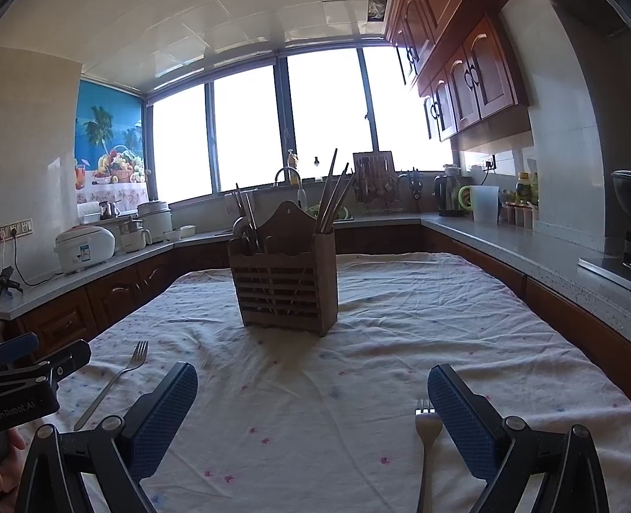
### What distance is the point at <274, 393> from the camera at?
0.8 ft

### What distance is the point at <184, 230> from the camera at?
5.9 ft

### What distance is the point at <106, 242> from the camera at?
3.8 ft

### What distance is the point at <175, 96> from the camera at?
6.7 ft

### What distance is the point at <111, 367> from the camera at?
1.0 ft

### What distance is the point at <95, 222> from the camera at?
4.6 ft

